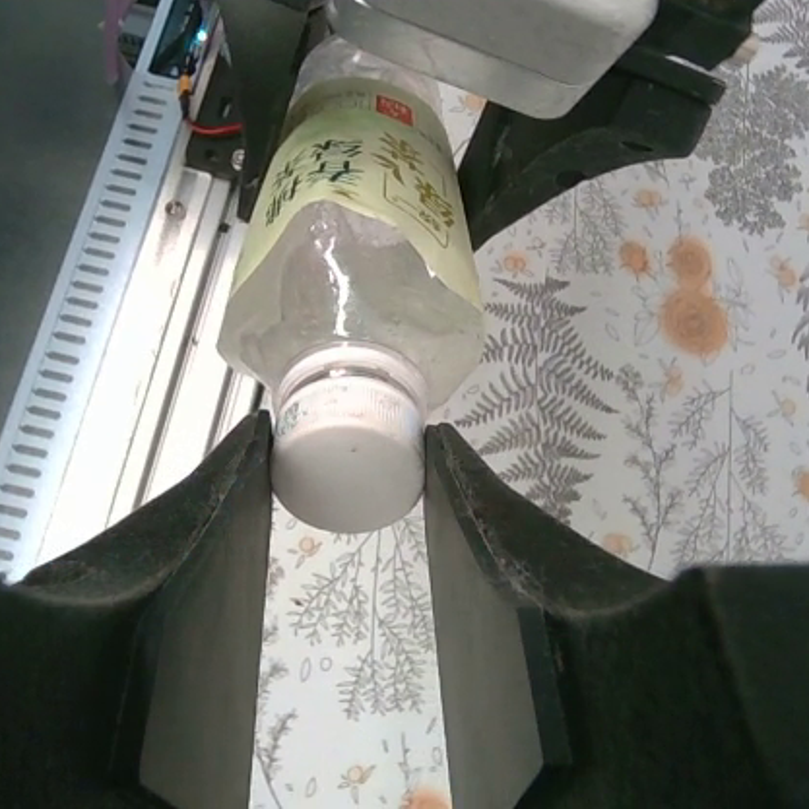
Operator: How far from the tips of my gripper is the yellow-green tea bottle at pixel column 352, row 198? Reply in plain English.
Robot: The distance separating the yellow-green tea bottle at pixel column 352, row 198 from the fingertips is 5.5cm.
Operator: Check the distance from my fingertips to the white cap at pixel column 348, row 431. Reply in plain English.
Robot: Straight-line range from the fingertips to the white cap at pixel column 348, row 431: 1.3cm.
